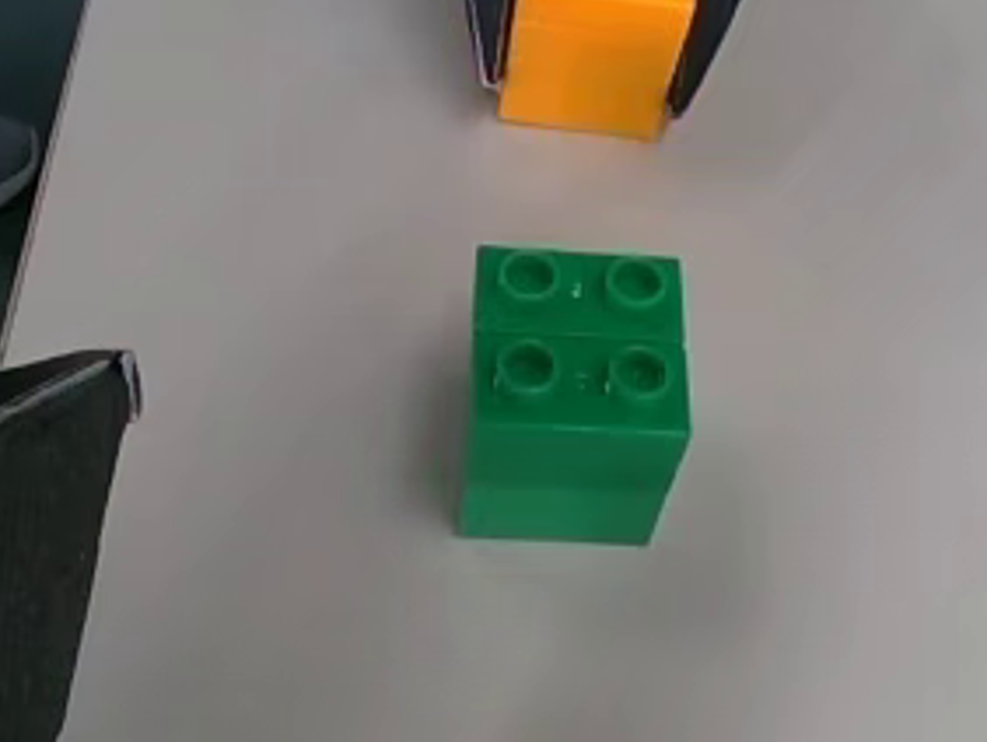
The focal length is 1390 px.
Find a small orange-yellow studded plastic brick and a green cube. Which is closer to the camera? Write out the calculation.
Small orange-yellow studded plastic brick: pixel (603, 5), depth ≈ 23.5 cm
Green cube: pixel (579, 418), depth ≈ 18.9 cm
Comparison: 18.9 < 23.5
Closer: green cube
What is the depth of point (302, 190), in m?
0.251
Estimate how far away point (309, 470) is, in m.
0.220
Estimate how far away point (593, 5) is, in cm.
23.5
